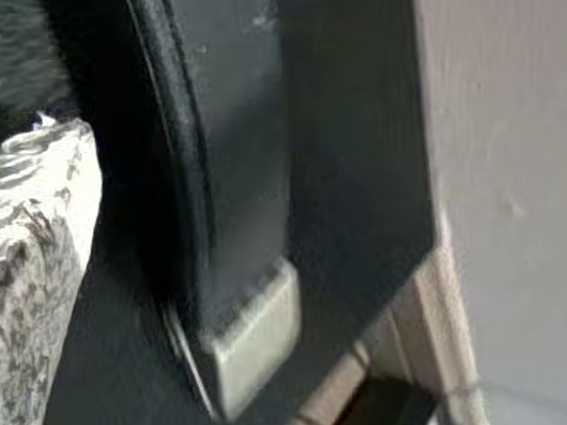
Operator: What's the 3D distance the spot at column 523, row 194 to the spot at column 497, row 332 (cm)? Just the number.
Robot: 13.7
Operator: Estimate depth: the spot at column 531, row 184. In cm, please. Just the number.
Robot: 42.8
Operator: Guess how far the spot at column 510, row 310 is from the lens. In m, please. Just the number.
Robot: 0.520
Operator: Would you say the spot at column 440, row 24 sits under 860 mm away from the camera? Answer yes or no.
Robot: yes
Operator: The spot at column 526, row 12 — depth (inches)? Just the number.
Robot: 13.9
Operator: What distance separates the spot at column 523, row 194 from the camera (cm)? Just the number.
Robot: 43.8
